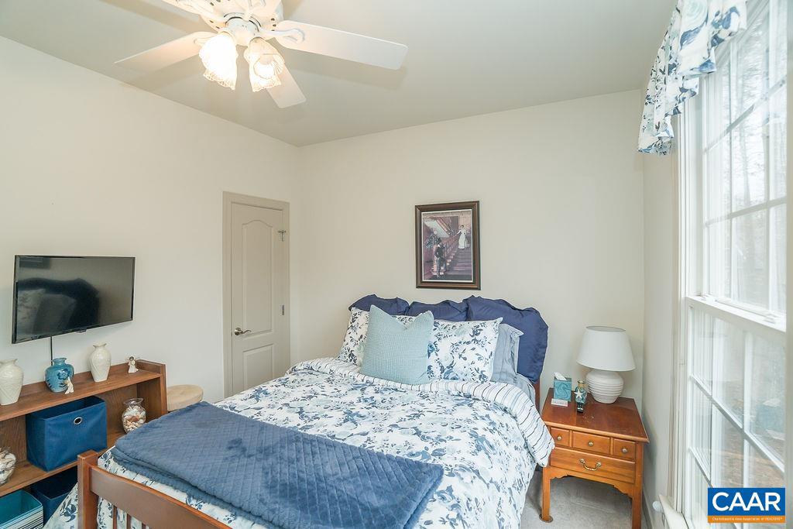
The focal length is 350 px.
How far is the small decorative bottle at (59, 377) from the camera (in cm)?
203.0
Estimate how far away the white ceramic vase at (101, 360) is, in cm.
220.0
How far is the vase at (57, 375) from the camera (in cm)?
203.0
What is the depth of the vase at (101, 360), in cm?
220.0
